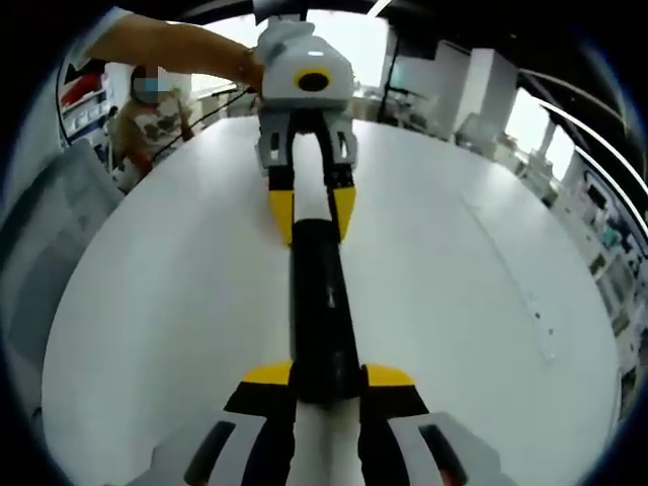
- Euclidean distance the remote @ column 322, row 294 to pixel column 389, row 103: 217.9cm
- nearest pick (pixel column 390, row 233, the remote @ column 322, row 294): the remote @ column 322, row 294
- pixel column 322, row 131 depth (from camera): 17.4cm
